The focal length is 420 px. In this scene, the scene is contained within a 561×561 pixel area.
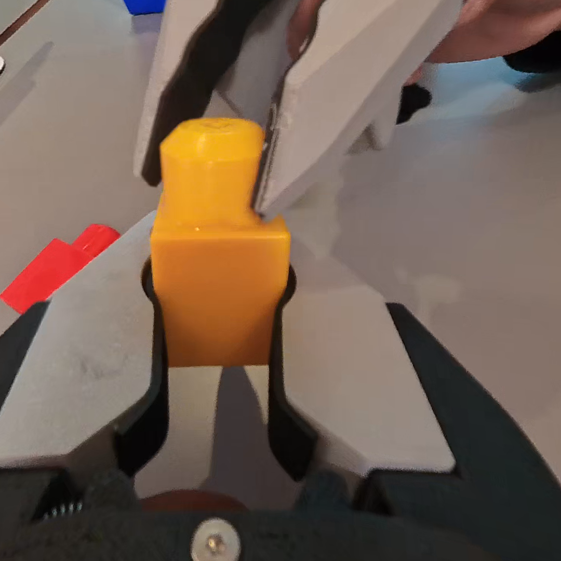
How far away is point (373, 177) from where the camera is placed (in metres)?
0.231

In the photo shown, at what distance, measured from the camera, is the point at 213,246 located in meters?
0.090

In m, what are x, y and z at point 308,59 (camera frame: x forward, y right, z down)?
(0.084, 0.005, -0.045)

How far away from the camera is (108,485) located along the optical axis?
5.8 cm

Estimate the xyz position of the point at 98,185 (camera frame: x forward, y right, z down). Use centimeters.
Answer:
(25.4, -11.9, -6.3)

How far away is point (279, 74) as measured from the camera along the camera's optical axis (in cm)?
14.5

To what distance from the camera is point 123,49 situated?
0.343 meters

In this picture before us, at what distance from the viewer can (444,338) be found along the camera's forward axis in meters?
0.182

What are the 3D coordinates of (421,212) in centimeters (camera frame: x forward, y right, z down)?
(21.6, 6.7, -3.5)

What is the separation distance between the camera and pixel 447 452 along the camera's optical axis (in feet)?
0.231

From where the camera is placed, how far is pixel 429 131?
0.244 metres

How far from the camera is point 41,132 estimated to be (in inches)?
11.53
